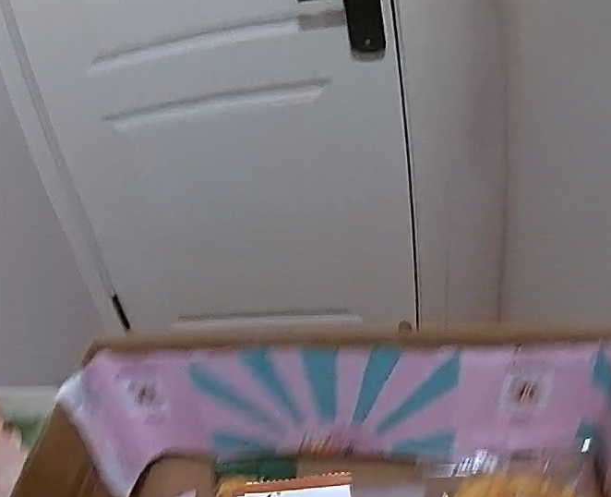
Query: how far is it the point at [375, 259] to the point at [266, 213]
Report lengths in cm. Just the number.
Result: 26.0
Query: How much distance separates the camera from the point at [174, 492], in cm? Just the number.
Result: 32.8
Query: How far back from the lens is the point at [28, 186], in cm? Just the number.
Result: 118.2
Query: What is the true 3D distance from the point at [353, 193] to the point at [294, 153], in cm? Just the number.
Result: 14.8
Query: So how far away from us is the point at [266, 213] in this picture, in cm? Just the number.
Result: 124.0
Query: What's the spatial distance between the point at [28, 186] and the point at [174, 492], in cm? Just the number.
Result: 105.8
Query: Find the depth of the point at [375, 259]. Report lengths in cm. Just the number.
Result: 126.6
